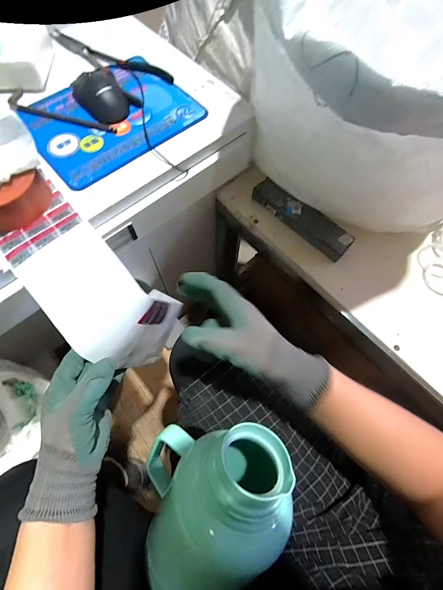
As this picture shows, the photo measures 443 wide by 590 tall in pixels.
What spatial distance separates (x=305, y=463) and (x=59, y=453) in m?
0.285

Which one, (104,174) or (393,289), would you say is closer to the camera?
(104,174)

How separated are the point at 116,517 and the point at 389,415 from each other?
1.212 feet

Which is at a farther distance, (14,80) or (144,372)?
(144,372)

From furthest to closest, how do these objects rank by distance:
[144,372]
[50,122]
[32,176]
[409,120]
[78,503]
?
1. [144,372]
2. [50,122]
3. [32,176]
4. [78,503]
5. [409,120]

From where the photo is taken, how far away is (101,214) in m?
0.382

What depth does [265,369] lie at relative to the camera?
286mm

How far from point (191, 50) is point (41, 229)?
25.23 inches

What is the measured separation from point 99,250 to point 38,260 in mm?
78

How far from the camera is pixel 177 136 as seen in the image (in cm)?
44.9

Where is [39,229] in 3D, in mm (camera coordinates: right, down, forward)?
(-241, -87, 373)

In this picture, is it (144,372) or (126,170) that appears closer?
(126,170)

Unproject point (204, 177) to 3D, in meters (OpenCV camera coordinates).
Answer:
(-0.029, -0.202, 0.484)

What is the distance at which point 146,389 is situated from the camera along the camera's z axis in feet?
2.689

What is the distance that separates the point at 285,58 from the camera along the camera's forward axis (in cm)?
27.8

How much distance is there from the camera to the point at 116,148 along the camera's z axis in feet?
1.407

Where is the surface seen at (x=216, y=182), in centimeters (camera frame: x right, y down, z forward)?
(-1.0, -20.3, 50.7)

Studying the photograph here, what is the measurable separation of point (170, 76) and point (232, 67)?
0.300 metres

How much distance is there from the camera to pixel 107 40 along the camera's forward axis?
52.1cm

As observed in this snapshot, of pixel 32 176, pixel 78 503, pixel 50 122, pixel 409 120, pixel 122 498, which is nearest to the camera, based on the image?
pixel 409 120

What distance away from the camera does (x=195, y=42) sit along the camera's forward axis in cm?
69.1

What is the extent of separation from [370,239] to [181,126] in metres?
0.376

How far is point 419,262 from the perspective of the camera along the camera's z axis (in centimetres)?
51.2
